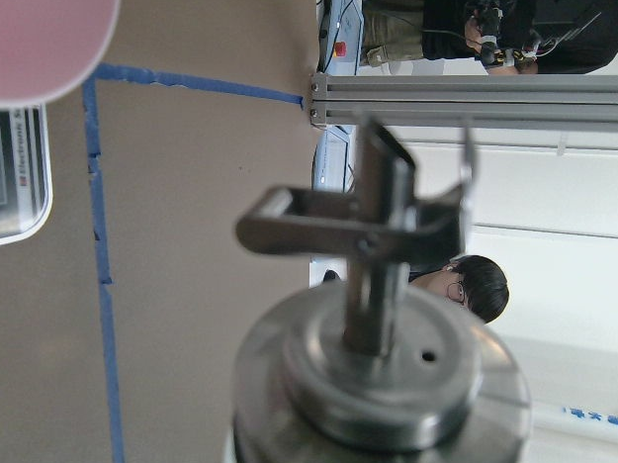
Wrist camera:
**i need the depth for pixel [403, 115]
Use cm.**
The camera is 56.4 cm from pixel [403, 115].

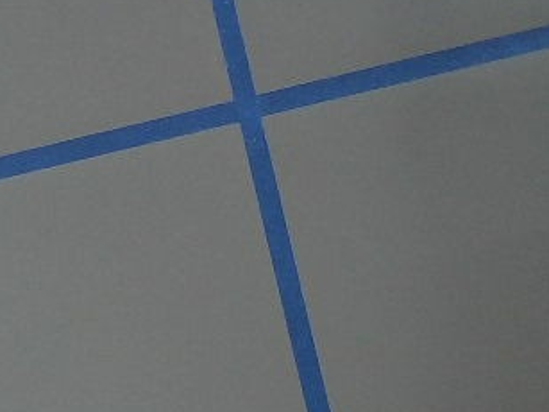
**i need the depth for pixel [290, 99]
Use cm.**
The camera is 38.0 cm from pixel [290, 99].

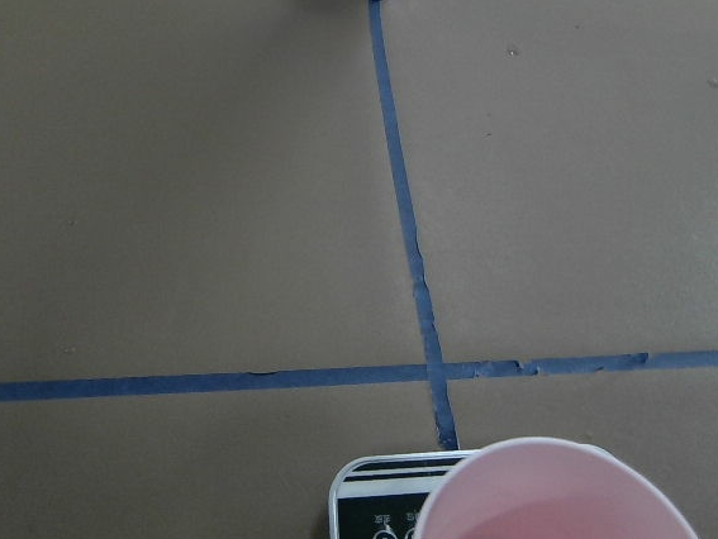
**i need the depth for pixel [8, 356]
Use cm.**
The camera is 31.4 cm from pixel [8, 356].

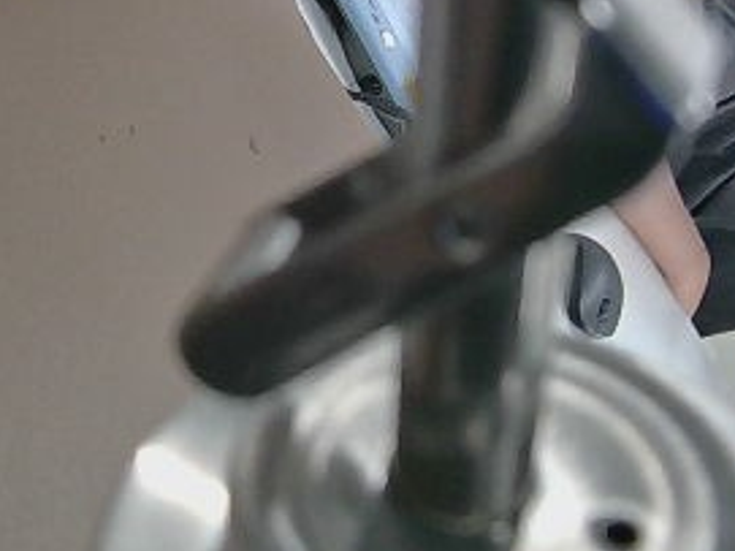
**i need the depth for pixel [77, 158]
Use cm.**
The camera is 44.6 cm from pixel [77, 158].

